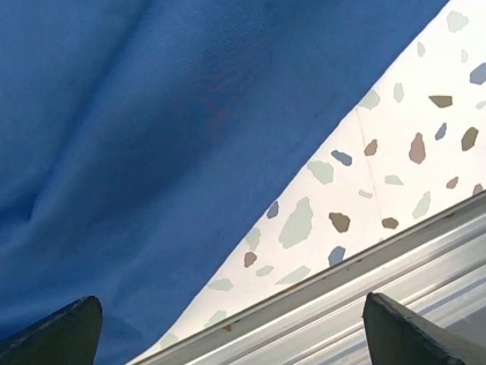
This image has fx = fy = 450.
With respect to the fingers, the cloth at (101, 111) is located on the left.
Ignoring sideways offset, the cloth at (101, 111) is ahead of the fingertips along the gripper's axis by 10.5 centimetres.
